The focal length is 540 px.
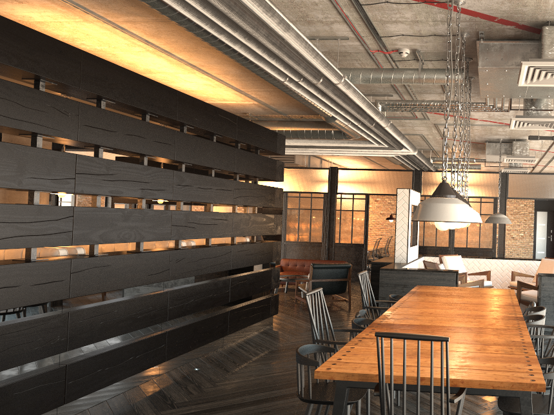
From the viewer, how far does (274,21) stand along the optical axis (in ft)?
10.9

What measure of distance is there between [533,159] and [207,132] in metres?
5.54

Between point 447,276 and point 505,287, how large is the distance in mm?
3622

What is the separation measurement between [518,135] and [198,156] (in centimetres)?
544

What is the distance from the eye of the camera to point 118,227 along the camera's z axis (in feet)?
16.5

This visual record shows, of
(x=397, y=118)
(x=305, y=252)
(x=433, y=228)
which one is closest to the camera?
(x=397, y=118)

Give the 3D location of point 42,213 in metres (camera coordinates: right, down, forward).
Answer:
(-1.52, 0.04, 4.32)

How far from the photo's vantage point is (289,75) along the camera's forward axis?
458 cm

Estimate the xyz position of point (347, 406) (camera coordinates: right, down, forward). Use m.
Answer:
(0.41, 1.20, 3.24)

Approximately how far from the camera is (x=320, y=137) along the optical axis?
8.28 meters

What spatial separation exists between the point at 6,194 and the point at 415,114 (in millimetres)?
5177

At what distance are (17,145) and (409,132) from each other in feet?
20.9

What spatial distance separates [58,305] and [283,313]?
4843mm

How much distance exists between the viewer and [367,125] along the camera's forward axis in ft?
21.6

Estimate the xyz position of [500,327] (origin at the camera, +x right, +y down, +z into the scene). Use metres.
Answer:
(1.59, 0.89, 3.66)

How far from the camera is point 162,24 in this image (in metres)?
4.88

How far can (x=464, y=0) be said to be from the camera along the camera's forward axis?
350cm

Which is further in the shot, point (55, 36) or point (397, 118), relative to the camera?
point (397, 118)

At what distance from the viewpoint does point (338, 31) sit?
4486mm

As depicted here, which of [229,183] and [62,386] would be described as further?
[229,183]

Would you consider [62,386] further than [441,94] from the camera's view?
No

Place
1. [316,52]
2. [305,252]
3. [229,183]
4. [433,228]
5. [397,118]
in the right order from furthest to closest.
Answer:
[305,252]
[433,228]
[397,118]
[229,183]
[316,52]

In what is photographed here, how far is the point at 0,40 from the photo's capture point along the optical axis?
3988 mm
